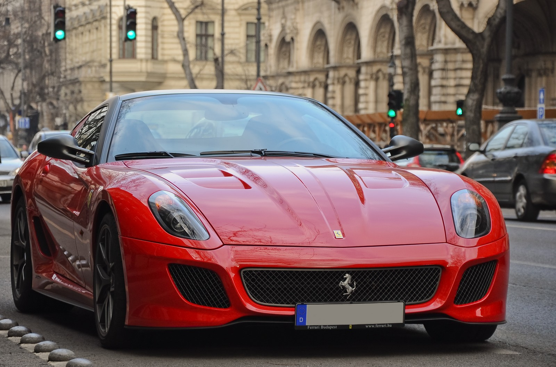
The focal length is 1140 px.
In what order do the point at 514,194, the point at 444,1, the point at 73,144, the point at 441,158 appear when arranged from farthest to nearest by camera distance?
1. the point at 444,1
2. the point at 441,158
3. the point at 514,194
4. the point at 73,144

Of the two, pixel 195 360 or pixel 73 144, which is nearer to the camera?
pixel 195 360

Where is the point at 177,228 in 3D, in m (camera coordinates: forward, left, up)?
(5.00, 0.44, -0.20)

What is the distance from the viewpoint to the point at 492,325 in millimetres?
5344

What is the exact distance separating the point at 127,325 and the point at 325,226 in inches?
39.0

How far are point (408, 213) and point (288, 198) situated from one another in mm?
555

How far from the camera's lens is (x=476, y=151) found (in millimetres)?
17781

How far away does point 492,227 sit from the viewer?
17.4 feet

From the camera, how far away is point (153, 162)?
5895mm

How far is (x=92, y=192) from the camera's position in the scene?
5719 mm

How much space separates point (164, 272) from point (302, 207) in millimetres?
714

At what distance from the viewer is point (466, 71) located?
4475 cm

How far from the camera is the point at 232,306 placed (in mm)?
4879

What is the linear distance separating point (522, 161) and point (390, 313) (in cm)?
1294

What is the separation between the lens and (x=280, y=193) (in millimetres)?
5277

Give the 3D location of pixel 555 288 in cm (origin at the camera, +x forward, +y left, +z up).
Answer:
(835, -204, -77)

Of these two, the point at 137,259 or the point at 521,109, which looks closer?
the point at 137,259

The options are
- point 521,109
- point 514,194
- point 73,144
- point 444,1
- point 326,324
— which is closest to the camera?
point 326,324

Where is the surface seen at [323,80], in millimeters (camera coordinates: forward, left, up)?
(65000, -2613, 5871)

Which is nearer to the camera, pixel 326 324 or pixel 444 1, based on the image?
pixel 326 324

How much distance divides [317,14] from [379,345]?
57427mm

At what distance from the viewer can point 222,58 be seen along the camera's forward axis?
56.4 m

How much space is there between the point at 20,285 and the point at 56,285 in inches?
30.3
